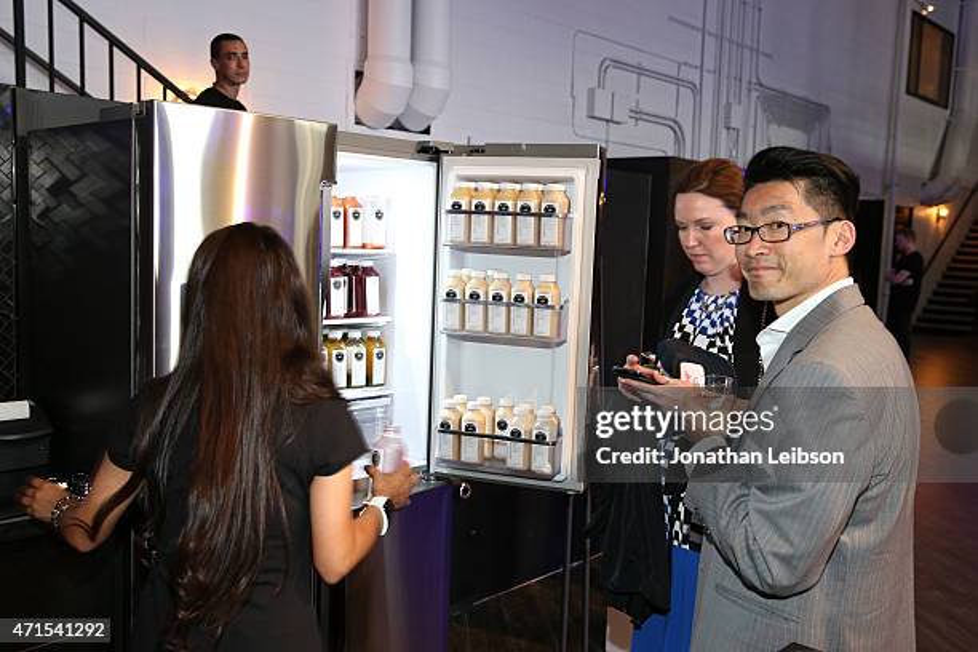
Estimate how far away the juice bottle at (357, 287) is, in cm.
313.1
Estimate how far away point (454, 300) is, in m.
3.059
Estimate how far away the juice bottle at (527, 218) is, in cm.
294.9
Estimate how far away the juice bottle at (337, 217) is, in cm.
309.2
